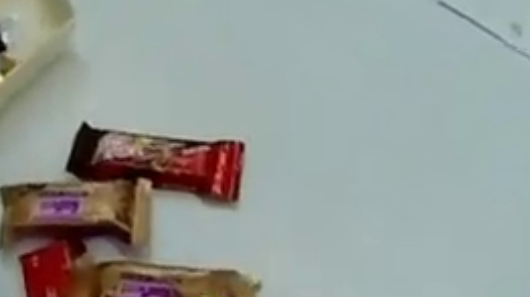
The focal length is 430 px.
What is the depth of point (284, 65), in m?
0.296
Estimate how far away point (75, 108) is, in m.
0.267
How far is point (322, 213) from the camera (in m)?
0.223
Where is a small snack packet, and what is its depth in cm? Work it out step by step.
Pixel: (177, 164)
Opposite edges: (74, 147), (242, 173)
Size in pixels = √((242 - 74)² + (173 - 147)²) = 170 px
Physical size ≈ 9.6 cm
Distance = focal length · physical size / size in pixels = 430 · 9.6 / 170 = 24.3 cm
